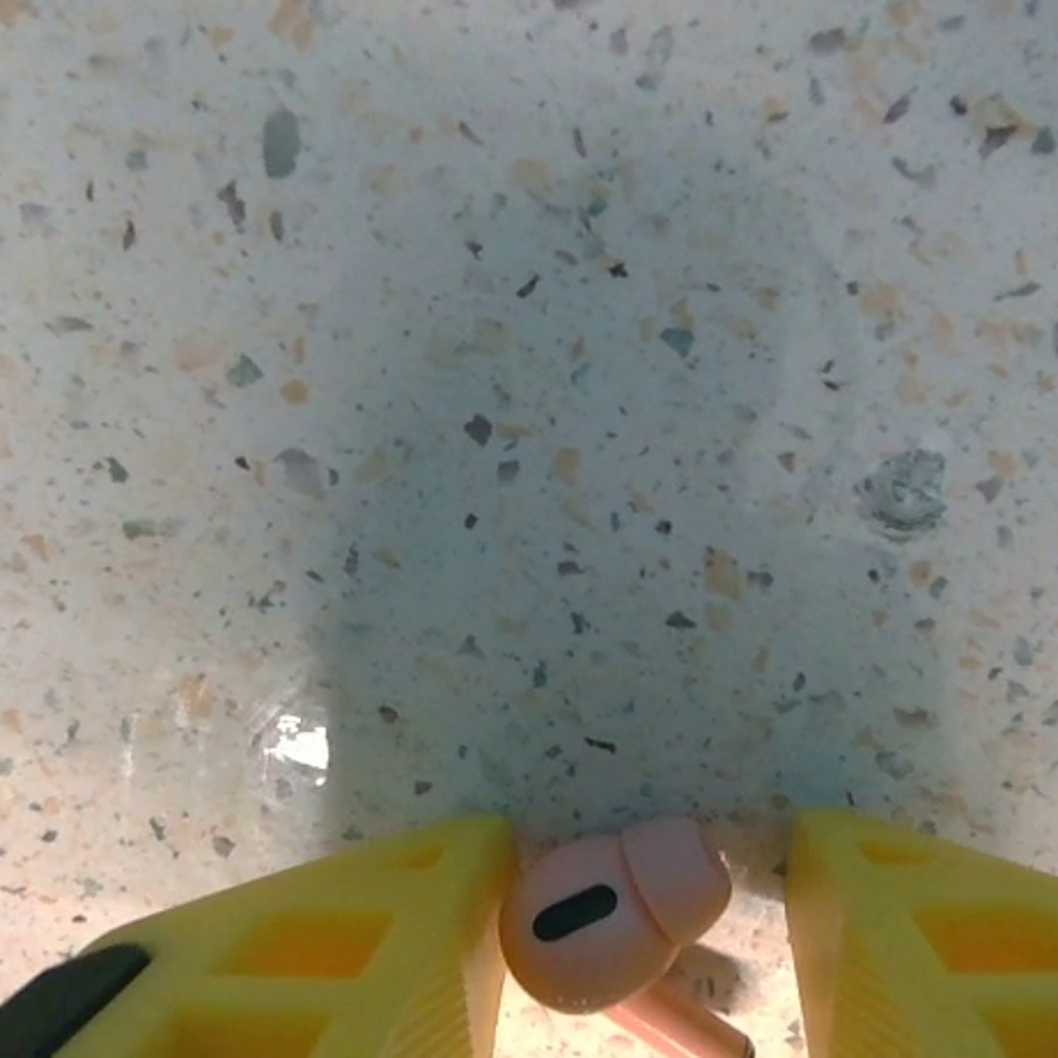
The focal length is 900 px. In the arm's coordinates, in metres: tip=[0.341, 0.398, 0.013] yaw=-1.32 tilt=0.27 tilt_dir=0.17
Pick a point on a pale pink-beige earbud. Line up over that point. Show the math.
Pale pink-beige earbud: pixel (600, 914)
Where the gripper would land: (645, 850)
Offset right in the image ≈ -0.005 m
Offset up in the image ≈ -0.001 m
Image right, in the arm's axes = (cos(yaw), sin(yaw)) = (cos(-1.32), sin(-1.32)) = (0.248, -0.969)
Image up, in the arm's axes = (-sin(yaw), cos(yaw)) = (0.969, 0.248)
Move = offset right * image right + offset up * image up = -0.005 * (0.248, -0.969) + (-0.001) * (0.969, 0.248) = (-0.002, 0.005) m
Target = tip + move = (0.341, 0.398) + (-0.002, 0.005) = (0.339, 0.403) m
Length of the move = sqrt((-0.002)^2 + 0.005^2) = 0.005 m
Already lined up (within 0.02 m)? 0.005 < 0.02, so yes
